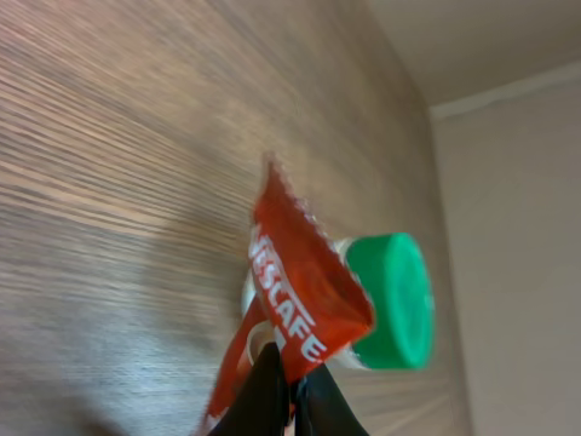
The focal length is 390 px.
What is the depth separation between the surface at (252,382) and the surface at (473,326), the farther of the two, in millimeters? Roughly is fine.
roughly 556 mm
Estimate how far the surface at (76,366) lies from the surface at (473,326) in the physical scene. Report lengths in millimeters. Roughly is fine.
roughly 627 mm
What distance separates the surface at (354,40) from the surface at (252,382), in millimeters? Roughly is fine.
roughly 463 mm
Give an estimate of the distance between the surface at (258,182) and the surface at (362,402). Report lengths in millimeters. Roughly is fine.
roughly 193 mm
